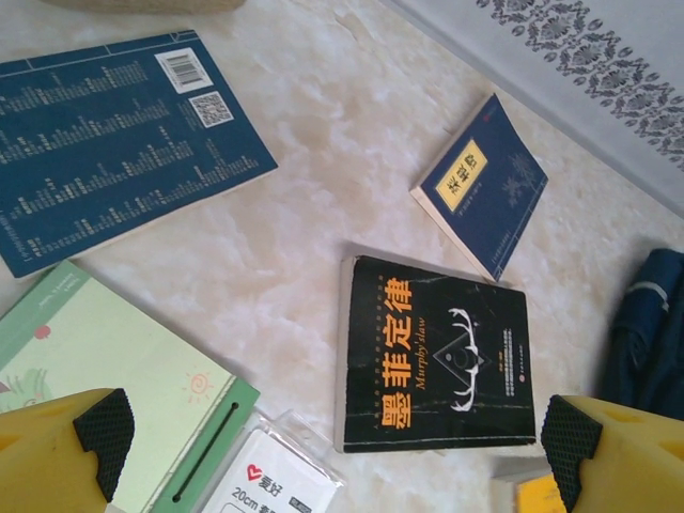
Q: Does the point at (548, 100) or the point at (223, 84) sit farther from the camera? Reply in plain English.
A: The point at (548, 100) lies farther out.
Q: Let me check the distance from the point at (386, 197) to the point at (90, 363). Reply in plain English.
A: Estimated: 270 millimeters.
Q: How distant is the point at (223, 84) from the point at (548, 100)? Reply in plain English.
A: roughly 469 millimeters
